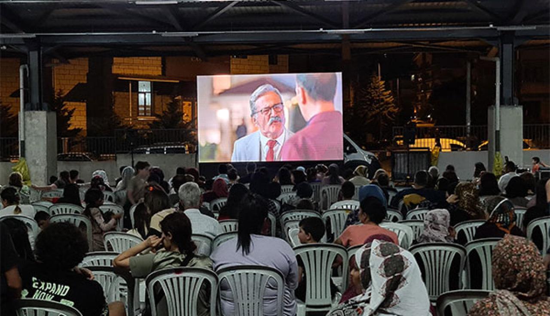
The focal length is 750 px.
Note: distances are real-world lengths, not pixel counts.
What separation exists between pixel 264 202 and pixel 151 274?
147cm

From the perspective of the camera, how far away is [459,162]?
22219 millimetres

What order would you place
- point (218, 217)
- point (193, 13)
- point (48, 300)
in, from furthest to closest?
point (193, 13) → point (218, 217) → point (48, 300)

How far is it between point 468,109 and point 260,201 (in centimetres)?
2345

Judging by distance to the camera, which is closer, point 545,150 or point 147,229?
point 147,229

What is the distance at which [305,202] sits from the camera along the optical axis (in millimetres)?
8516

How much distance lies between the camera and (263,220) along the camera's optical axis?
16.3ft

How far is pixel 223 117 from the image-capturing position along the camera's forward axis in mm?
19594

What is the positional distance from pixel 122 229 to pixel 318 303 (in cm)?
357

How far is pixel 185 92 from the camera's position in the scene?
109 ft

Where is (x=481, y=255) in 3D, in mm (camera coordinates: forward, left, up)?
(5512, -1530, -723)

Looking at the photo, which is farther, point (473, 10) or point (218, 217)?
point (473, 10)

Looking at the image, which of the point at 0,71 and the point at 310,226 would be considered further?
the point at 0,71

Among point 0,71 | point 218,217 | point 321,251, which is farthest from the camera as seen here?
point 0,71

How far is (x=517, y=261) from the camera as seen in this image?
9.46 feet

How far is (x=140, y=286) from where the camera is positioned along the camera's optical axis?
539 centimetres

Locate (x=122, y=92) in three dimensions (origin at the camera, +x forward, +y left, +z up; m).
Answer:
(31.81, 6.52, 2.80)

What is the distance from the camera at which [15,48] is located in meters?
19.6

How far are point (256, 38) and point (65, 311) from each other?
50.5ft

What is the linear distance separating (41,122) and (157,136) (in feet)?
21.1

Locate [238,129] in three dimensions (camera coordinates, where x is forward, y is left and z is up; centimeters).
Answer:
(1945, 95, 76)

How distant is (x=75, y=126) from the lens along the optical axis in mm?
30500

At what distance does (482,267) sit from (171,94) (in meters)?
28.7
